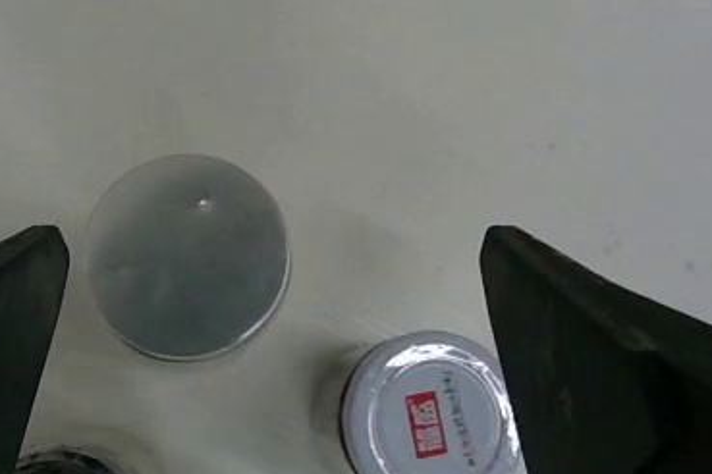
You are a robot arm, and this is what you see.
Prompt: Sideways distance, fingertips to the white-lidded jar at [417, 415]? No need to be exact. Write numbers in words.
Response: five centimetres to the right

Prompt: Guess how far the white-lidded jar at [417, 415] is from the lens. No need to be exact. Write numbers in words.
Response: twenty-five centimetres

